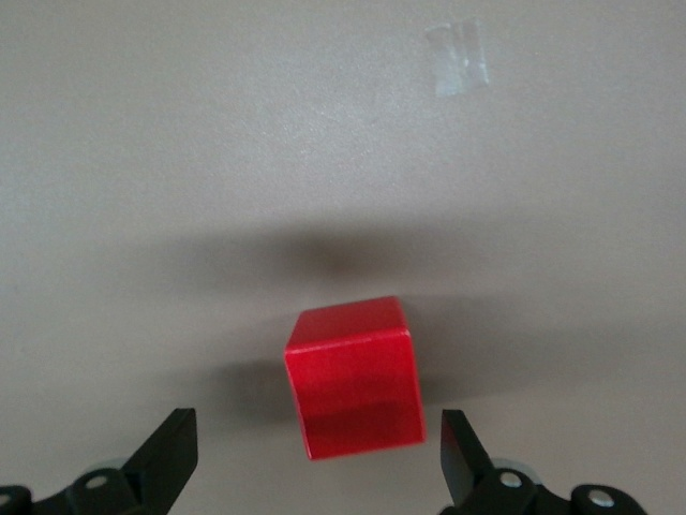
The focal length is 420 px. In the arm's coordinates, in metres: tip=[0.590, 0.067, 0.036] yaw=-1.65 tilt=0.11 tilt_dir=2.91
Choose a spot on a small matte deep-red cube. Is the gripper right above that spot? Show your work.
Small matte deep-red cube: pixel (351, 367)
Going straight down, the gripper lands at: (320, 419)
Error right in the picture ≈ 0.012 m
Error up in the picture ≈ 0.023 m
Picture right, in the arm's axes = (cos(yaw), sin(yaw)) = (cos(-1.65), sin(-1.65)) = (-0.079, -0.997)
Picture up, in the arm's axes = (-sin(yaw), cos(yaw)) = (0.997, -0.079)
Move = error right · picture right + error up · picture up = 0.012 · (-0.079, -0.997) + 0.023 · (0.997, -0.079) = (0.022, -0.014) m
New position = tip + move = (0.590, 0.067) + (0.022, -0.014) = (0.612, 0.053) m
Distance to move = √(0.022² + (-0.014)²) = 0.026 m
Lined up (within 0.02 m)? 0.026 ≥ 0.02, so no
